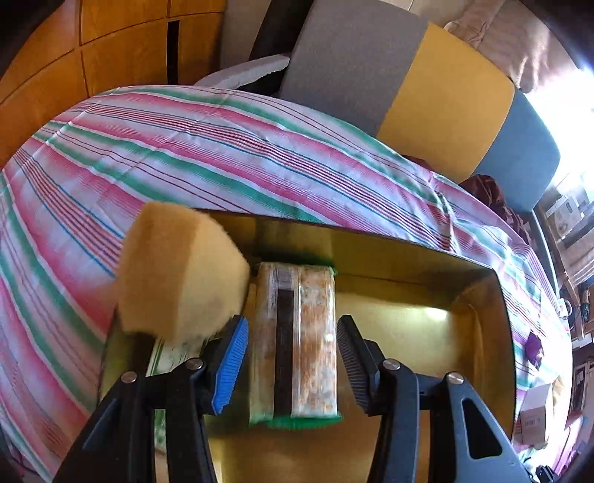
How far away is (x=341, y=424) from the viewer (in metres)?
0.123

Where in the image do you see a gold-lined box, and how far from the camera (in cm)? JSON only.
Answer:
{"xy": [479, 297], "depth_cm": 16.4}

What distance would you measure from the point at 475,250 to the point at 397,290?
17.0cm

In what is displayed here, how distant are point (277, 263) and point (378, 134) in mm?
730

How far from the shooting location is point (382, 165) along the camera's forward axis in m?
0.264

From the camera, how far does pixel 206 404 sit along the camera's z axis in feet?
0.199

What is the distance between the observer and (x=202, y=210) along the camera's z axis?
0.120m

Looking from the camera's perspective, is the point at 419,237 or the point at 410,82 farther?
the point at 410,82

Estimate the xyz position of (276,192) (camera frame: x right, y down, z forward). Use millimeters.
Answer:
(-14, -62, 205)

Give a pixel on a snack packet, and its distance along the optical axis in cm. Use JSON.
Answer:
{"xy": [295, 342], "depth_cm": 12.5}

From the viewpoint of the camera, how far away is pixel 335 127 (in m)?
0.271

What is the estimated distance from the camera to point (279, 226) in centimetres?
12.8

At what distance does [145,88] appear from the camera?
281 millimetres

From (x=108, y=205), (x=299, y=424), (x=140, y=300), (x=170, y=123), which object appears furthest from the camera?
(x=170, y=123)

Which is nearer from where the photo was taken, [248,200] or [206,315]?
[206,315]

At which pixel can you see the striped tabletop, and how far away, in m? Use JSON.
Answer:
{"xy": [223, 149], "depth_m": 0.223}

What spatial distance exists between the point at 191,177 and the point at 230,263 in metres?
0.138

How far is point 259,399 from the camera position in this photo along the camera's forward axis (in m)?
0.107

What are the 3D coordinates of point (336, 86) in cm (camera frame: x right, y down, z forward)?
(14.8, -57.5, 58.9)

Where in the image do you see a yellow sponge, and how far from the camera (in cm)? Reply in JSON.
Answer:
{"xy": [178, 271], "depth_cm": 7.3}

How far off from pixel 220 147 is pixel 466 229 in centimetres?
33.1
